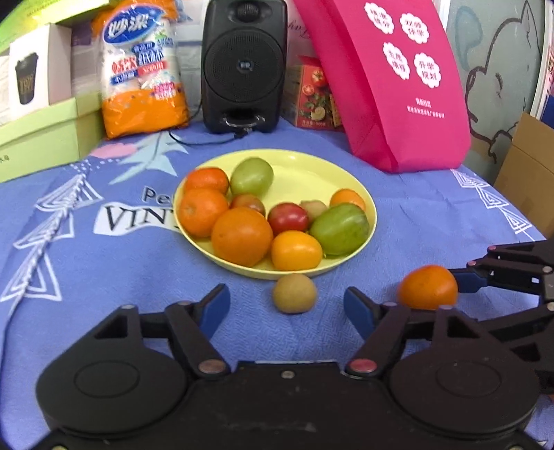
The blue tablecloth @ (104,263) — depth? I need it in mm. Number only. 154
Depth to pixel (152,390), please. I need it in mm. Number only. 45
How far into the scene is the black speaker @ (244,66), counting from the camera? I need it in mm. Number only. 312
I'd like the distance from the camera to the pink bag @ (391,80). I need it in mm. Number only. 316
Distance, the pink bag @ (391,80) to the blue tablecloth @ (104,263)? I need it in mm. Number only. 413
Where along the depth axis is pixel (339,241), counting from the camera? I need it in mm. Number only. 185
